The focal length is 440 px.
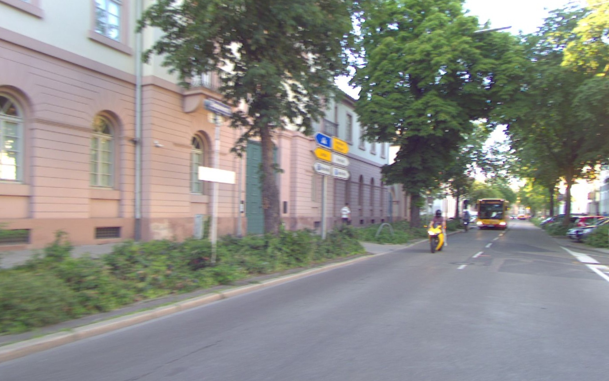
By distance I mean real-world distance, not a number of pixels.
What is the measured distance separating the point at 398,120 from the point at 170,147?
13.3 m

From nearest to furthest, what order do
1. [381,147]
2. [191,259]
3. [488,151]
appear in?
[191,259] < [381,147] < [488,151]

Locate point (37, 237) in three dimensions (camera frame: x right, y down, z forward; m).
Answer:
(-7.25, 1.23, 11.43)

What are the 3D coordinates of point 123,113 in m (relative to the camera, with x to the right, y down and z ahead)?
(-6.00, -2.46, 14.33)

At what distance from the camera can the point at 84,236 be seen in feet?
41.9

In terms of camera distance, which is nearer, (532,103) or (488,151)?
(532,103)

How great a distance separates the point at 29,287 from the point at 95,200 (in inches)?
348

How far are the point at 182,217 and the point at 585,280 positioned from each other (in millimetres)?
12204

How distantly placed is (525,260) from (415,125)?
11.0 m

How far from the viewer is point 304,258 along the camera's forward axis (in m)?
12.0

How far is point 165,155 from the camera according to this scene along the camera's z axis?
15.3 meters

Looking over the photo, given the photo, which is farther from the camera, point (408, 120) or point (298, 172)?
point (408, 120)

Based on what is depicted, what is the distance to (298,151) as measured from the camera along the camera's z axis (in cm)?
2467

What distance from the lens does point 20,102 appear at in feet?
38.0

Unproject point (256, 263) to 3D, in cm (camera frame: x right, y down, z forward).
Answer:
(-110, 160, 992)

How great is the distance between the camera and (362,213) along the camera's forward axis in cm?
3690

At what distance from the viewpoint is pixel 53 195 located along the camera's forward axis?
12.0 metres

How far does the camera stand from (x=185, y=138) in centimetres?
1629

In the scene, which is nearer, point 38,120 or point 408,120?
point 38,120

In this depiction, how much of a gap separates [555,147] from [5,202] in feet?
118

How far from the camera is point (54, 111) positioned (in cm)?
1211

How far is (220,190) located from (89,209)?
5.83m

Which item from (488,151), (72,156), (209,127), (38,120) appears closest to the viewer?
(38,120)
